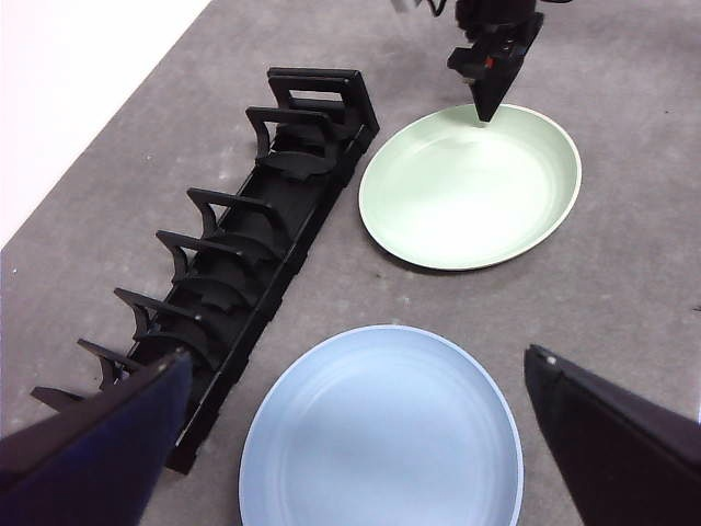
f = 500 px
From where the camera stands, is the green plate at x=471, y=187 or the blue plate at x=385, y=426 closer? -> The blue plate
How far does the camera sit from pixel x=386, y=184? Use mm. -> About 502 mm
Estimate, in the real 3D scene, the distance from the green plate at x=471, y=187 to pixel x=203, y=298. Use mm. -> About 278 mm
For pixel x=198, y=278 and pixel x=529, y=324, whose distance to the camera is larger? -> Pixel x=198, y=278
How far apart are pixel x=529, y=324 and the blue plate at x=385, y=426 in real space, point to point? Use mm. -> About 136 mm
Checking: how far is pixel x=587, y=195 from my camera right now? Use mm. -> About 433 mm
